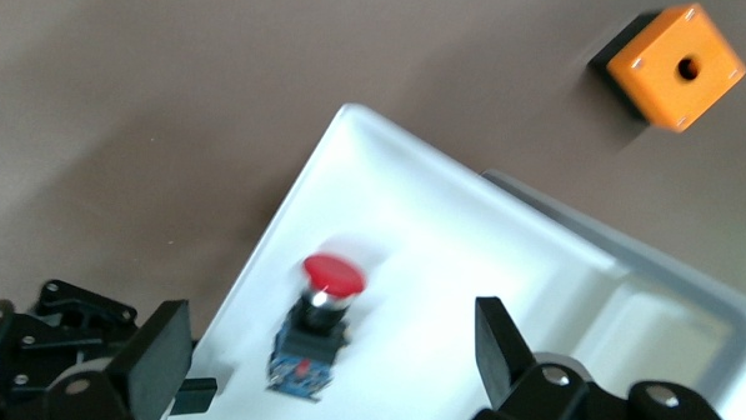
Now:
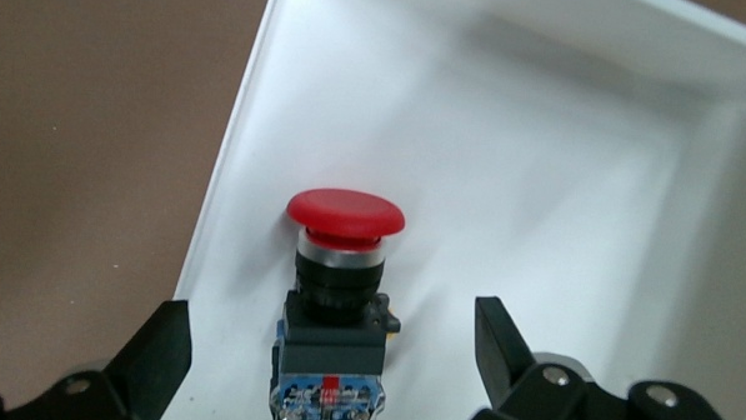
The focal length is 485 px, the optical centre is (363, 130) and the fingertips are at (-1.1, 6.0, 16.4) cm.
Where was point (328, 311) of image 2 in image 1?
[312, 324]
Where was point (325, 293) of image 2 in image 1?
[312, 316]
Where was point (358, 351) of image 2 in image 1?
[323, 350]
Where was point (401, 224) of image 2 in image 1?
[365, 285]
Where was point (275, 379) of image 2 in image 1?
[275, 354]
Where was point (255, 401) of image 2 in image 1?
[259, 363]
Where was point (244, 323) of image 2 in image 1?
[261, 318]
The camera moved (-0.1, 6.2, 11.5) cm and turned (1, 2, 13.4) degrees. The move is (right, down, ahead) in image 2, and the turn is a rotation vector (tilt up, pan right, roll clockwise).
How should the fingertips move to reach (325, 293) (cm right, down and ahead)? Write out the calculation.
In image 1: (312, 316)
Lens distortion: small
Corrected for the turn = (312, 316) rotated by (-1, -2, -13.4) degrees = (341, 335)
Parallax in y = 335 - 293 = 42 px
Pixels from centre = 335 - 130 = 205 px
Depth = (focal length * move down - pixels from centre * move ahead) / parallax = (485 * 6.2 - 205 * 11.5) / 42 = (3007 - 2357.5) / 42 = 649.5 / 42 = 15.5 cm
Right of the camera = (x - centre x) * depth / focal length = (325 - 363) * 15.5 / 485 = -1.2 cm
Down from the camera = (y - centre y) * depth / focal length = (293 - 130) * 15.5 / 485 = 5.2 cm
Offset = (right, down, depth) - fingertips = (-1.2, 5.2, 15.5) - (-1.1, 6.0, 16.4) = (-0.1, -0.8, -0.9) cm
Would closing now pinch that exact spot? yes
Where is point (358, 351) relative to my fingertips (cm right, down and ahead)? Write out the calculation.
In image 1: (323, 350)
Lens distortion: small, but there's too little parallax to triangulate reliably
Estimated depth ~ 14.8 cm
Right of the camera = (x - centre x) * depth / focal length = (358 - 363) * 14.8 / 485 = -0.2 cm
Down from the camera = (y - centre y) * depth / focal length = (351 - 130) * 14.8 / 485 = 6.7 cm
Offset = (right, down, depth) - fingertips = (-0.2, 6.7, 14.8) - (-1.1, 6.0, 16.4) = (0.9, 0.7, -1.6) cm
Would closing now pinch that exact spot? yes
